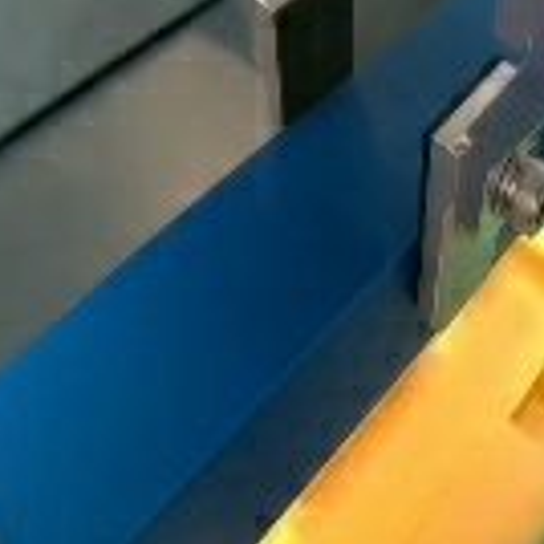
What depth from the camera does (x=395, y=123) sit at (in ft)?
0.446

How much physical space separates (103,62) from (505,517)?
1.173 ft

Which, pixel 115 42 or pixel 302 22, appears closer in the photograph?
pixel 302 22

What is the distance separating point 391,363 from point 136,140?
31.9cm

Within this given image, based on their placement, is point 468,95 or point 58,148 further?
point 58,148

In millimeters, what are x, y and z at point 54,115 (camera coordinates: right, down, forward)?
(-141, -76, 442)

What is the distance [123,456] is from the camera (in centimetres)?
10.0

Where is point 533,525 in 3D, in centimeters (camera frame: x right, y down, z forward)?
(9.0, 6.5, 20.5)

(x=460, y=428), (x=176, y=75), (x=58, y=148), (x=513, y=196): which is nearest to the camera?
(x=513, y=196)

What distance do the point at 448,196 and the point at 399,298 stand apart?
0.071 feet

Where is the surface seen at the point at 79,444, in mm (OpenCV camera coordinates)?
(-30, 21, 102)

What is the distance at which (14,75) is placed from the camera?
1.416ft

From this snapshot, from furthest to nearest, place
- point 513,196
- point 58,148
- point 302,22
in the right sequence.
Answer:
point 58,148 → point 302,22 → point 513,196

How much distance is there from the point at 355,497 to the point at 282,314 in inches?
5.27

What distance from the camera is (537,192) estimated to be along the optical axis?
105 mm

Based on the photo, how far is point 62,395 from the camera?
0.106 metres

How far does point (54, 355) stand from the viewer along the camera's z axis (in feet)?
0.364

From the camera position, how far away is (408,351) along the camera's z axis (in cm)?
13.6

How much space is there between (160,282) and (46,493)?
1.34 inches

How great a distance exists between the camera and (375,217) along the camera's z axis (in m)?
0.122

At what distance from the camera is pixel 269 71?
14.0cm

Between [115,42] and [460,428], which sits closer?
[460,428]

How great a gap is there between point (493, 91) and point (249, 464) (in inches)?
2.49
